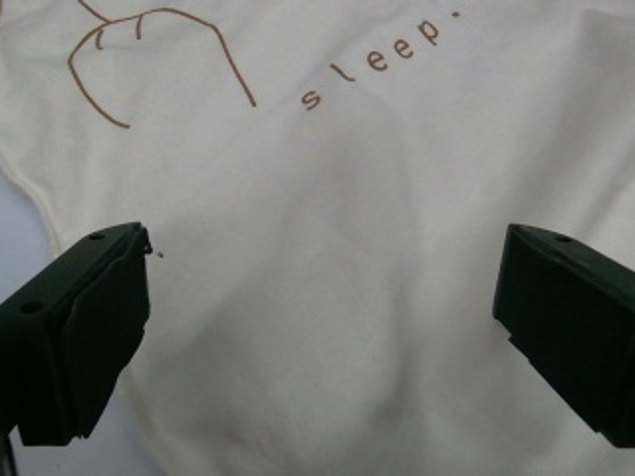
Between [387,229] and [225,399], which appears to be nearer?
[225,399]

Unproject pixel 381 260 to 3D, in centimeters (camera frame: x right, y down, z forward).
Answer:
(1.8, 0.7, 12.5)

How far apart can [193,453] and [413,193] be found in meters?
0.095

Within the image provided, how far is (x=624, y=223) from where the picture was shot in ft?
0.443

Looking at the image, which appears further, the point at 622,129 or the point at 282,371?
the point at 622,129

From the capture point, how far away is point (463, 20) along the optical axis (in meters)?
0.167

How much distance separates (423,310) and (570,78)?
104 mm

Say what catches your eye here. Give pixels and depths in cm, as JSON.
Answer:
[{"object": "plain cream cloth", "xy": [316, 298], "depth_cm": 12.0}]

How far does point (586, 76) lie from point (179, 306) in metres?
0.159

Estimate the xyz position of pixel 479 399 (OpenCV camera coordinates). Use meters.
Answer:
(0.041, 0.041, 0.112)

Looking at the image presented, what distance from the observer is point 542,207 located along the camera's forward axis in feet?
0.444

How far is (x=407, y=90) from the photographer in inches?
5.98

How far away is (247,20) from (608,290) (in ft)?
0.487

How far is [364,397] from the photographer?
0.361 feet

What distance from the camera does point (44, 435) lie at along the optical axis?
6.1 cm

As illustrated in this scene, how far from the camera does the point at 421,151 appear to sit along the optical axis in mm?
142

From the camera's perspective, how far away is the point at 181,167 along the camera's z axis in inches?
5.29

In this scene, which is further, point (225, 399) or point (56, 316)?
point (225, 399)
